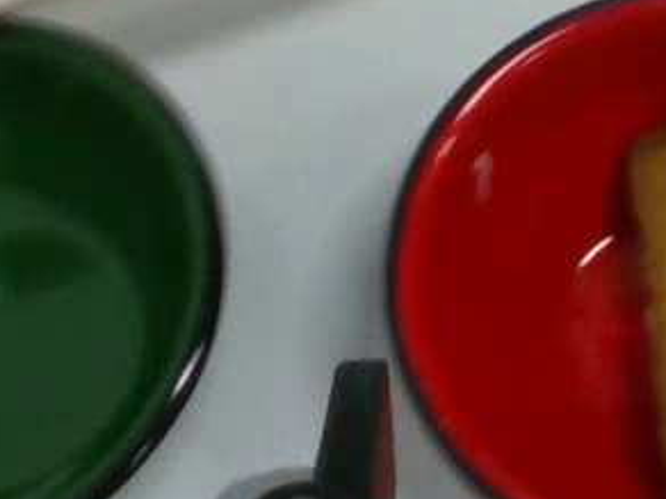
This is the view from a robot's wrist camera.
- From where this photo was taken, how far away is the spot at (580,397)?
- Depth: 37.2 cm.
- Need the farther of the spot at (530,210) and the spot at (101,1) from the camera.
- It would be the spot at (101,1).
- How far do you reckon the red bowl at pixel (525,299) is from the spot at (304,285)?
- approx 6.9 cm
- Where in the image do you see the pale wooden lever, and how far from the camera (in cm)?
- I don't see a pale wooden lever.
